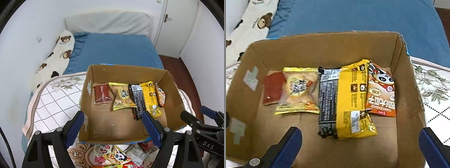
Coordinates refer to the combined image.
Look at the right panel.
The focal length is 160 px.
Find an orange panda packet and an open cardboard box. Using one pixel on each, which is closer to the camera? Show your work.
Orange panda packet: pixel (381, 93), depth ≈ 28.5 cm
Open cardboard box: pixel (409, 85), depth ≈ 25.7 cm
Depths: 25.7 < 28.5
Closer: open cardboard box
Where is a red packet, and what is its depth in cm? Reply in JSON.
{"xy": [272, 89], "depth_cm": 32.1}
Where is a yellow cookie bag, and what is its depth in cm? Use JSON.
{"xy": [298, 92], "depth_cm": 29.3}
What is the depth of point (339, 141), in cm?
28.3
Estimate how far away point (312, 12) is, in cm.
94.6
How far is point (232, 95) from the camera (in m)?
0.228
